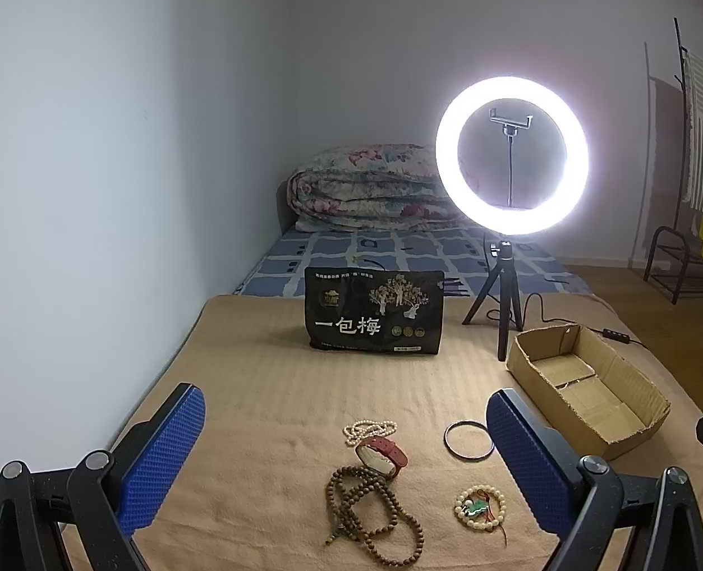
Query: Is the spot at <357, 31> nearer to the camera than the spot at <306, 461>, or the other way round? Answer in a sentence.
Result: The spot at <306, 461> is closer to the camera.
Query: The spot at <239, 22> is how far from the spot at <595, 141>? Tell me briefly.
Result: 191.6 centimetres
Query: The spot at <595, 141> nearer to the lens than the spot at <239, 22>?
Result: No.
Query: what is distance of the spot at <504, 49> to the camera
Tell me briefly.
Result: 135.5 centimetres or so.
